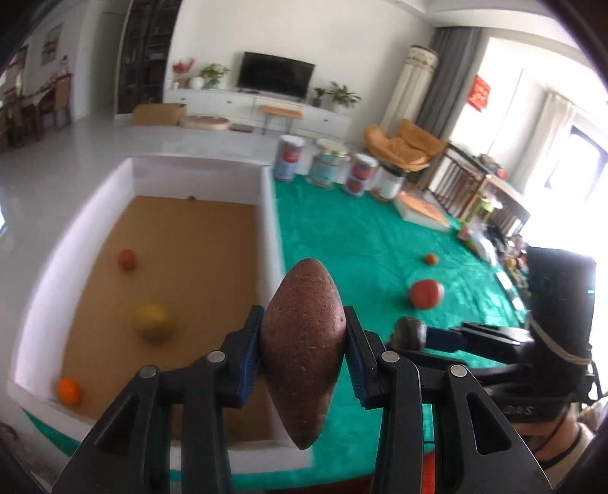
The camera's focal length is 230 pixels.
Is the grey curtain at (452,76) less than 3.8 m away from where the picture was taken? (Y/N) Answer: Y.
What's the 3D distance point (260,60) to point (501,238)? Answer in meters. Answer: Approx. 2.90 m.
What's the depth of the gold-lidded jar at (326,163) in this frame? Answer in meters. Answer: Approx. 0.60 m.
